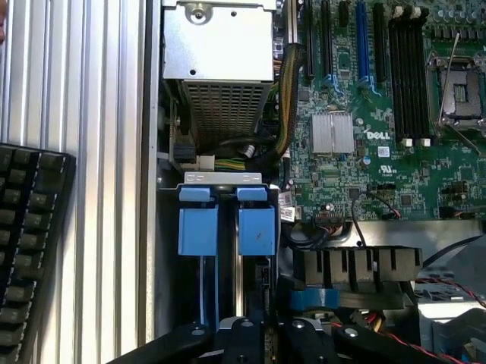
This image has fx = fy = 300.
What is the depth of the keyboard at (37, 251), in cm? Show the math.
Physical size ≈ 17.7 cm
Edge pixels: (37, 149), (37, 330)
Size in pixels = 330 − 149 = 181 px
Distance from the camera = focal length × physical size ÷ size in pixels = 300 × 17.7 ÷ 181 = 29.3 cm
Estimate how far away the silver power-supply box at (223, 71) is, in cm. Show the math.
Physical size ≈ 6.1 cm
Edge pixels: (163, 70), (272, 72)
Size in pixels = √((272 − 163)² + (72 − 70)²) = 109 px
Distance from the camera = focal length × physical size ÷ size in pixels = 300 × 6.1 ÷ 109 = 16.8 cm
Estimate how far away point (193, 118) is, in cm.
21.9
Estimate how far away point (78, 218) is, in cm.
31.5
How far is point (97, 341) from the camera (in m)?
0.306
